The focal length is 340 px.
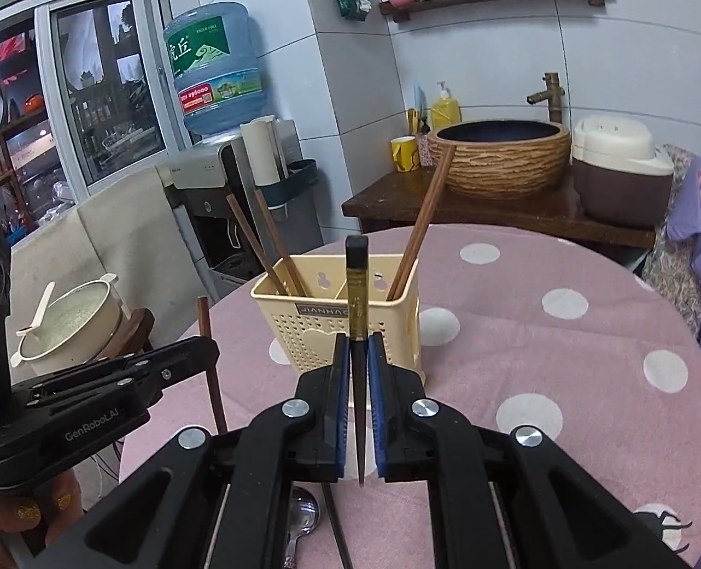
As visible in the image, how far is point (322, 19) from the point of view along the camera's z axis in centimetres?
69.0

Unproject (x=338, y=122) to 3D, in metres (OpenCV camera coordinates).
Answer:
(-0.035, -0.439, 0.837)

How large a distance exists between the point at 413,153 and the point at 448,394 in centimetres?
86.9

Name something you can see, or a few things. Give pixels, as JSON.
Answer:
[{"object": "white pot", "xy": [78, 322]}, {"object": "gold band", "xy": [357, 320]}]

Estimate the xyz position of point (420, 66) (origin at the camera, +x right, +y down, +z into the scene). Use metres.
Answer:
(0.236, -0.737, 0.954)

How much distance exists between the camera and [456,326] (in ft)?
1.37

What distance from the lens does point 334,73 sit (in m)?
0.78

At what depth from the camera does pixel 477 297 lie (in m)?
0.46

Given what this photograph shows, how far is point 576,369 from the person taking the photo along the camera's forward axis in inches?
12.09

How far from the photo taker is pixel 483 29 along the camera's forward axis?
0.76 metres

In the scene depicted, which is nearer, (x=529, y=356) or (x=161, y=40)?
(x=529, y=356)

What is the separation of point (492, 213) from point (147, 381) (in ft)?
2.27

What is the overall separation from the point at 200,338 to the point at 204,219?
0.95m

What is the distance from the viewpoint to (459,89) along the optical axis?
93.0 centimetres

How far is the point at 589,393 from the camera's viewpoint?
27.6 centimetres

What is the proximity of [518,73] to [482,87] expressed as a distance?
5.25 inches

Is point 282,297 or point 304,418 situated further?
point 282,297

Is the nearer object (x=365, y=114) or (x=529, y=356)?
(x=529, y=356)
